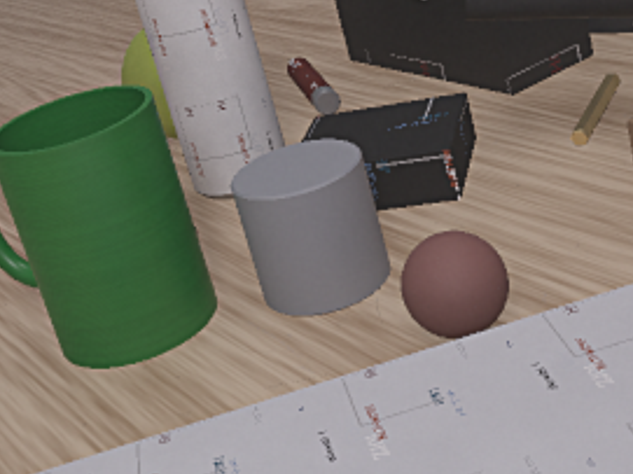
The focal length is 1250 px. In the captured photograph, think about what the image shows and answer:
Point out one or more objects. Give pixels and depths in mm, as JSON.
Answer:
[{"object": "mug", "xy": [96, 225], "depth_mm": 490}]

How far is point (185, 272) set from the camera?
0.518 meters

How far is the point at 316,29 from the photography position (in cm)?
90.3

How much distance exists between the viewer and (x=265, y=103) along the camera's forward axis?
25.11 inches

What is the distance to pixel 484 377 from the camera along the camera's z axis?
0.406 m

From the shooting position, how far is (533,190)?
568mm

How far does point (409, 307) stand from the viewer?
459 mm

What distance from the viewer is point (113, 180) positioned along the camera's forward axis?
0.486m

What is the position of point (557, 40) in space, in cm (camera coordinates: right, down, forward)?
(13.4, -10.9, 68.8)

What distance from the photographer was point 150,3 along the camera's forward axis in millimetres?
605
